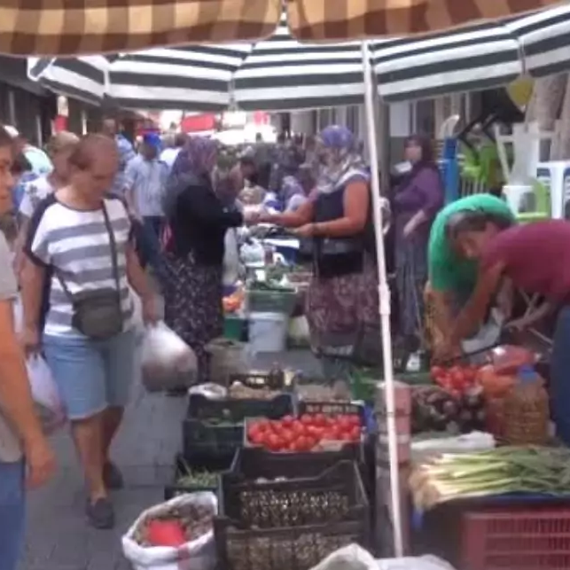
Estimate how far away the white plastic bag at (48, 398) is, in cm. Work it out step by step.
Opposite edges: (32, 353), (56, 430)
Physical size ≈ 36.7 cm
Apparent size = sqrt((56 - 32)^2 + (430 - 353)^2) = 81 px
Focal length ≈ 1140 px
Depth = focal length * physical size / apparent size = 1140 * 36.7 / 81 = 516.5 cm
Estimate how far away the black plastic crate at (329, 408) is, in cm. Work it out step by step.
Opposite edges: (297, 407), (362, 407)
Physical size ≈ 33.6 cm
Apparent size = 362 - 297 = 65 px
Depth = focal length * physical size / apparent size = 1140 * 33.6 / 65 = 589.3 cm
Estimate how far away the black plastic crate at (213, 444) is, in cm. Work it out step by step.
Opposite edges: (182, 440), (242, 440)
Physical size ≈ 31.2 cm
Apparent size = 242 - 182 = 60 px
Depth = focal length * physical size / apparent size = 1140 * 31.2 / 60 = 592.8 cm
